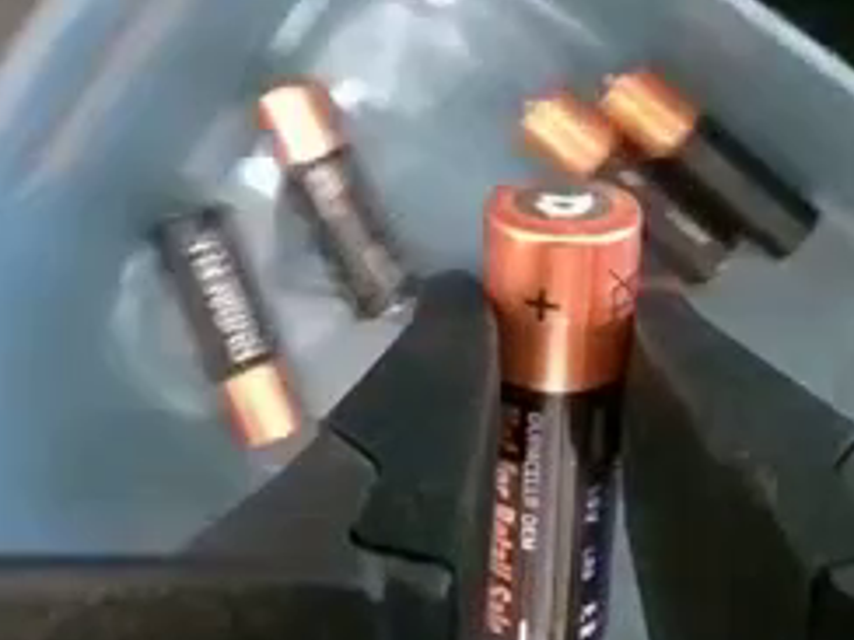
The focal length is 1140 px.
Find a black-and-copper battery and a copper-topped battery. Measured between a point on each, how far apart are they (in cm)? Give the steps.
Black-and-copper battery: pixel (561, 267), depth ≈ 9.7 cm
Copper-topped battery: pixel (715, 176), depth ≈ 22.0 cm
Difference in the image plane ≈ 4.2 cm
Depth difference = 22.0 - 9.7 = 12.3 cm
Straight-line distance = sqrt(difference in the image plane^2 + depth difference^2) = sqrt(4.2^2 + 12.3^2) = 13.0 cm
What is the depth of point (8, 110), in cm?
15.9
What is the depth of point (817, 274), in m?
0.232
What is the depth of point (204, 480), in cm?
22.9
